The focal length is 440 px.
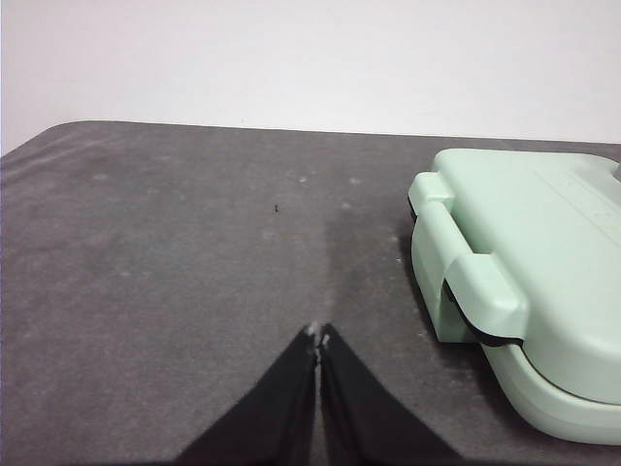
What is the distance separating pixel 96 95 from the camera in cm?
67.3

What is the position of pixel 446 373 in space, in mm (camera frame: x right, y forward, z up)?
(82, 283, -89)

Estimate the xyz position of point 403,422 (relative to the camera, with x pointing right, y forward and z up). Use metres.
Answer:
(0.014, 0.074, -0.032)

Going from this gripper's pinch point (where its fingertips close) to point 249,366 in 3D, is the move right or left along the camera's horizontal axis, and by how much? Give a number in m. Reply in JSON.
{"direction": "left", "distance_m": 0.044}

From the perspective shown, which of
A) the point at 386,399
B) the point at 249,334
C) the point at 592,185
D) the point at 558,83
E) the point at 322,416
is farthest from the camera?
the point at 558,83

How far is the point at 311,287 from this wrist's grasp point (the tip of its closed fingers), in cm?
23.0

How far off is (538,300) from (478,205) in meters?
0.098

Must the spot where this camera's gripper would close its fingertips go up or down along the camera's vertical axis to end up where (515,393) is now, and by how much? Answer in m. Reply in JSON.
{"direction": "down", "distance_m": 0.052}

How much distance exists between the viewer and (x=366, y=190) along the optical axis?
51.7 cm

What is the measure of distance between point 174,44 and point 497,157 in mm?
494

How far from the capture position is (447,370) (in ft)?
0.936

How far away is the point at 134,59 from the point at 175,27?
0.257 feet

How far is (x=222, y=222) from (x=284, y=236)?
6.6cm

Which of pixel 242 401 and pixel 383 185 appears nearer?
pixel 242 401

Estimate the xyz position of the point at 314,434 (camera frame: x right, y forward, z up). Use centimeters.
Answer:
(-0.2, 24.2, -11.0)

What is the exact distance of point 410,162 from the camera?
602 mm

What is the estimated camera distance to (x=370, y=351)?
0.296m

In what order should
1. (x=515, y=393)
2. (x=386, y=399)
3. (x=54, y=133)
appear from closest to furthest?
1. (x=386, y=399)
2. (x=515, y=393)
3. (x=54, y=133)

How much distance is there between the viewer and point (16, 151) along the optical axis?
569 millimetres

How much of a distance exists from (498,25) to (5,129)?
0.767m

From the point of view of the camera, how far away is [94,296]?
330 millimetres

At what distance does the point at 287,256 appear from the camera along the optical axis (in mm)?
390

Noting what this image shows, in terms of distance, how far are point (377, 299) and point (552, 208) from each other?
0.453 feet

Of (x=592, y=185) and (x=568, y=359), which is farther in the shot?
(x=592, y=185)

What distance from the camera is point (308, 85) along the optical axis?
67.5 cm

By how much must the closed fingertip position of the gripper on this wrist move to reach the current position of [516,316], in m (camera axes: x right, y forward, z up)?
(0.098, 0.097, -0.011)

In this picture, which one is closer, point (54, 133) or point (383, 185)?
point (383, 185)
